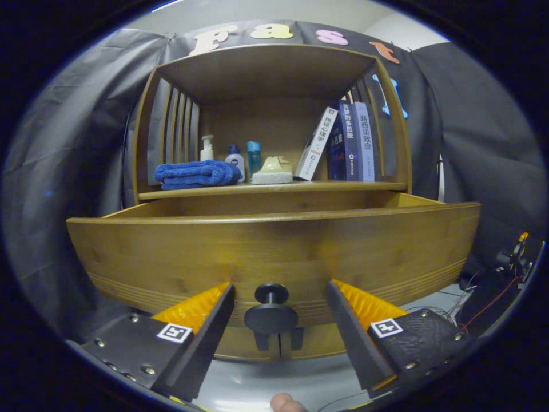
Prompt: Is the round knob @ (x=270, y=313) or is the folded blue towel @ (x=197, y=174) the farther one from the camera?
Response: folded blue towel

Prompt: What's the difference between how far the pump bottle @ (x=207, y=147) is and how far the spot at (x=308, y=238) is from the camera in mm? A rough figure will do.
Response: 432

Prompt: What's the camera's distance to the sponge-like block @ (x=272, y=170) in mm? A rough figure will do.
Response: 324

Prompt: What's the distance from my viewpoint to the spot at (x=218, y=297) in mm? A rough figure will do.
Response: 116

